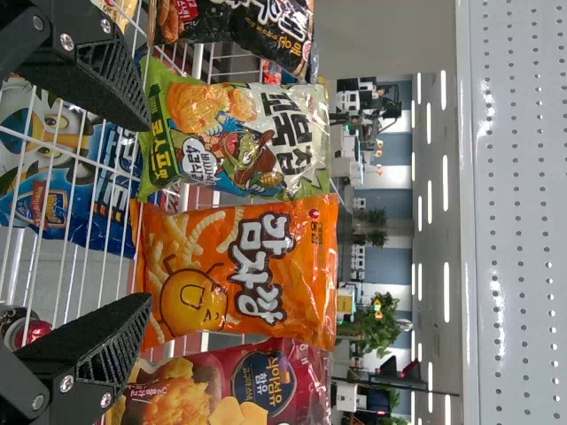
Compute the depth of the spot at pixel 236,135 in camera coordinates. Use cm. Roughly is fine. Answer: That's 38 cm.
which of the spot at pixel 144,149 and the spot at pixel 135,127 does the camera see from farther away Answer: The spot at pixel 144,149.
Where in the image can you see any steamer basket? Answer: I can't see the steamer basket here.
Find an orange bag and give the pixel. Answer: 235,270
